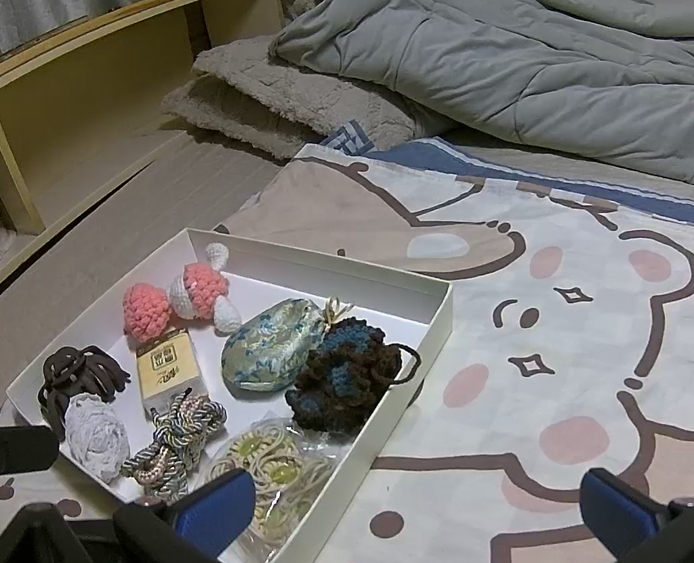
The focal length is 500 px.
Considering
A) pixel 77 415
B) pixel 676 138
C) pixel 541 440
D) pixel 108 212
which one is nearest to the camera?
pixel 541 440

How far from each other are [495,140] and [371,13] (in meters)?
0.280

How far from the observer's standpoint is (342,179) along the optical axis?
0.621 meters

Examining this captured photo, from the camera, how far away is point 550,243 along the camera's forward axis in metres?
0.466

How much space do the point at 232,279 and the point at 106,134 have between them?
27.59 inches

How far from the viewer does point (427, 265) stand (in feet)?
1.601

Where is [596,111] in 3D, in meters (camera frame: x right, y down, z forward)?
(0.334, -0.247, 0.614)

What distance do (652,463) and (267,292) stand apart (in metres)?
0.371

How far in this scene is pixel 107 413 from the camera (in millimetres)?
353

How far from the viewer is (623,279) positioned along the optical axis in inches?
16.20

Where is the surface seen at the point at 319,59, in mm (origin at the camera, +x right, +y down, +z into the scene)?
(-51, -341, 725)

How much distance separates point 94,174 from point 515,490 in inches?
34.67

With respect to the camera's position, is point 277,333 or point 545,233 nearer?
point 277,333

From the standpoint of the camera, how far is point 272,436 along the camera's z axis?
31.9 centimetres

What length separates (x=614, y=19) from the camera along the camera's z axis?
29.48 inches

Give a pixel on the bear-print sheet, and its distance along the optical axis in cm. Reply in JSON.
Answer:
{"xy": [682, 366], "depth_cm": 32.0}

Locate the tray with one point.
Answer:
[438, 311]

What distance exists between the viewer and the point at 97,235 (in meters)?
0.700

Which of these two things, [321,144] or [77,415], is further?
[321,144]
